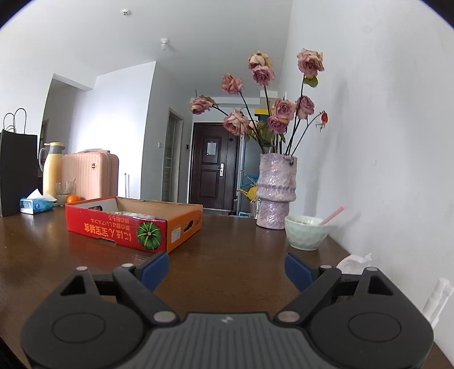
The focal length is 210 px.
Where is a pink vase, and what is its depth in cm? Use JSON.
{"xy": [276, 183], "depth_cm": 63.8}
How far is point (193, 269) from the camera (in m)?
0.351
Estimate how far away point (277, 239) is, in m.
0.555
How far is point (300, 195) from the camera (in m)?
1.229
